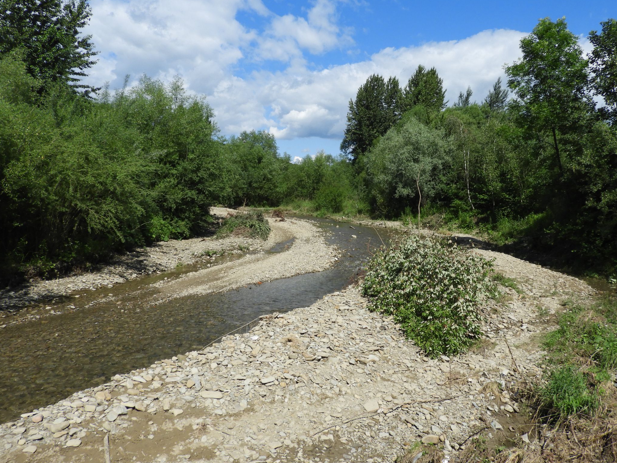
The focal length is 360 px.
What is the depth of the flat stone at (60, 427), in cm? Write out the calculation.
Opposite edges: (48, 428), (69, 424)
Real size ≈ 33.8 cm
Size in pixels = √((69 − 48)² + (428 − 424)²) = 21 px
Distance = focal length × real size / size in pixels = 360 × 33.8 / 21 = 579.4 cm
